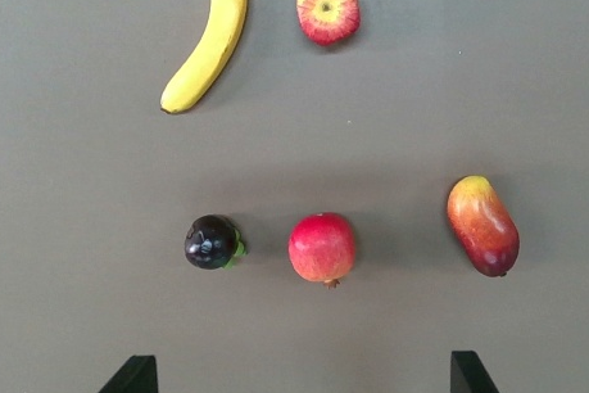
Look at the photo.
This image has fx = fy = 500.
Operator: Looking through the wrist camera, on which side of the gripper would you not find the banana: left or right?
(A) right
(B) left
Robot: (A)
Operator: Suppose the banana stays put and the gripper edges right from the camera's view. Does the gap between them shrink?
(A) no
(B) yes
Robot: (A)
